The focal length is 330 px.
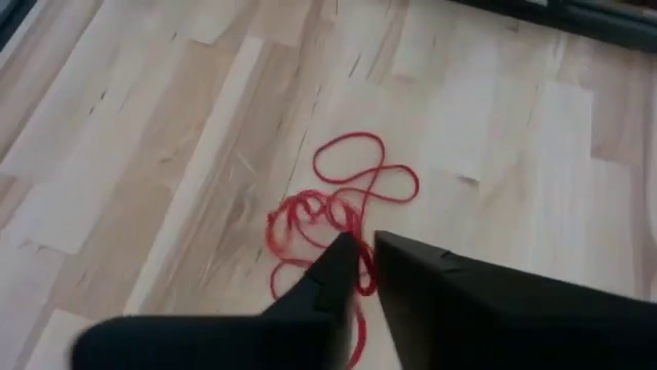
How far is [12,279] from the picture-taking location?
22.4 cm

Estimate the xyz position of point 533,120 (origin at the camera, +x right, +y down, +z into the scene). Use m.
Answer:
(0.172, -0.056, 0.280)

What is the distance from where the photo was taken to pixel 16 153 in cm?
24.9

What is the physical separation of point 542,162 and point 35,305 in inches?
15.16

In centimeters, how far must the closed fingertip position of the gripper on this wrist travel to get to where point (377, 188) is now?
15.0

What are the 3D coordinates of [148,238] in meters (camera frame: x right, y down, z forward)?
(-0.130, 0.037, 0.236)

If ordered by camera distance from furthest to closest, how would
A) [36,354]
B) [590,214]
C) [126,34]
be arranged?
[126,34], [590,214], [36,354]

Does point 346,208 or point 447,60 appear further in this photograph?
point 447,60

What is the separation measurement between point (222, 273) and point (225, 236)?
0.026 metres

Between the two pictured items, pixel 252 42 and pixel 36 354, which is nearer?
pixel 36 354

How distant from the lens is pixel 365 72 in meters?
0.285

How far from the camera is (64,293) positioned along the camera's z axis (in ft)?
0.731

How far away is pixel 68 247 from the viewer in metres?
0.231

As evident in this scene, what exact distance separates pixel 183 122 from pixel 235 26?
10.1cm

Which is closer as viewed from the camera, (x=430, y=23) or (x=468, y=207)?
(x=468, y=207)

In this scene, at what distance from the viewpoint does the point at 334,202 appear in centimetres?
25.1

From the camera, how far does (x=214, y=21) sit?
29.3cm

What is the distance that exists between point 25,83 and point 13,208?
10.4cm

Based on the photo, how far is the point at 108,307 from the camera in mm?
222

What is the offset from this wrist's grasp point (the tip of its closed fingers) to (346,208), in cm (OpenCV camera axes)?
(0.2, -0.3, 14.1)

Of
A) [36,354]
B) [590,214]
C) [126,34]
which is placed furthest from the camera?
[126,34]

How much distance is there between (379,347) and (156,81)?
267mm

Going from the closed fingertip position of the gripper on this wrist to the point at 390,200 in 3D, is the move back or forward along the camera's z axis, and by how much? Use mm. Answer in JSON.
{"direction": "forward", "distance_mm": 144}

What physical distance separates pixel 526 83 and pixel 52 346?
40.8 centimetres

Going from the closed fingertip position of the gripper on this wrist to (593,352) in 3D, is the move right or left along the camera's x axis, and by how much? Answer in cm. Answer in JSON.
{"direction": "right", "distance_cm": 1.8}

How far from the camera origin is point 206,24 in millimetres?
292

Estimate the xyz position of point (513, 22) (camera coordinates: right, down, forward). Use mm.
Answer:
(172, -155, 310)
